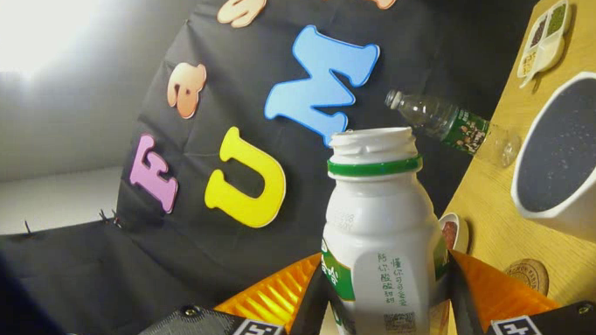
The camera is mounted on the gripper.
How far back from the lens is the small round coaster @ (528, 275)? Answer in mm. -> 162 mm
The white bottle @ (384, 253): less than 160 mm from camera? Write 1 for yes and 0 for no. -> 1
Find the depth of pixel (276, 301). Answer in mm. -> 100 mm
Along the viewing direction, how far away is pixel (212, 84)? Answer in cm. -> 91.7 cm
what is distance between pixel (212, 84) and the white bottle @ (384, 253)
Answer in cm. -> 95.0 cm
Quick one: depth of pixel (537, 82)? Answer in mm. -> 302 mm
